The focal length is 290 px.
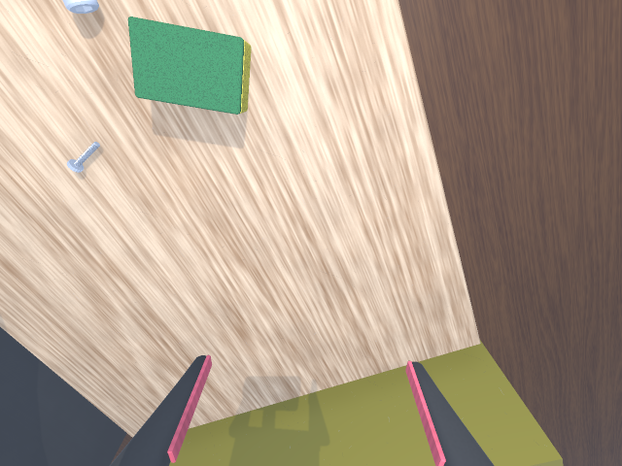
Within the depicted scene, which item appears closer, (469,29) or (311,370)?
(311,370)

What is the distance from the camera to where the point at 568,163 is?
3.544 feet

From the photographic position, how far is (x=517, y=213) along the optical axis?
1166 mm

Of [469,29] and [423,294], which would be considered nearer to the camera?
[423,294]

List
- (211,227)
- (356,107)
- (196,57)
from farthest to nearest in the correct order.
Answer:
1. (211,227)
2. (356,107)
3. (196,57)

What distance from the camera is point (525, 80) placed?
95.8cm

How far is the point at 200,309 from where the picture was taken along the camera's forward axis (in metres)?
0.410

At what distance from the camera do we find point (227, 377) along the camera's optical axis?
472mm

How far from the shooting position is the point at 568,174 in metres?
1.098

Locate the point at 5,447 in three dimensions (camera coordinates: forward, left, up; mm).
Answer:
(428, 450, -315)

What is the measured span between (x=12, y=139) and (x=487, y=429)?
0.654m

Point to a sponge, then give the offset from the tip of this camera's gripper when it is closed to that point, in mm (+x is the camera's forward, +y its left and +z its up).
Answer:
(190, 66), offset (145, 101, 186)

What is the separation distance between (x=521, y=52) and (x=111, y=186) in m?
1.194

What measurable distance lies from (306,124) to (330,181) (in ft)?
0.217

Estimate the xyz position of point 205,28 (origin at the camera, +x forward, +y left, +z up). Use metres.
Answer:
(0.267, 0.097, 0.188)

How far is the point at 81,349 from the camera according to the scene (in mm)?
443

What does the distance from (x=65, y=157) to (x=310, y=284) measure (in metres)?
0.317

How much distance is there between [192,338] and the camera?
0.434m

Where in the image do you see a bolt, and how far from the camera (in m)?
[82, 158], 0.308 m
